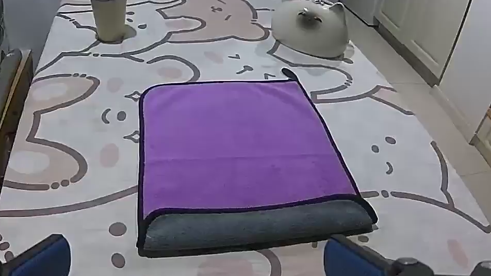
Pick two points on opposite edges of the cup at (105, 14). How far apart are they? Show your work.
True size ~ 6.9 cm
Opposite edges: (93, 17), (126, 11)
Size in pixels = sqrt((126 - 93)**2 + (17 - 11)**2) = 34 px
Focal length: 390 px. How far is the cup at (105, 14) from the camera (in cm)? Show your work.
Distance = focal length * true size / size in pixels = 390 * 6.9 / 34 = 79.1 cm
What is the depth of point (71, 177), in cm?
50.6
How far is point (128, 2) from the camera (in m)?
0.952
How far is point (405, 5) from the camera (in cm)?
227.3
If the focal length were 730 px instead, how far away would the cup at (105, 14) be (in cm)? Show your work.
Distance = focal length * true size / size in pixels = 730 * 6.9 / 34 = 148.1 cm
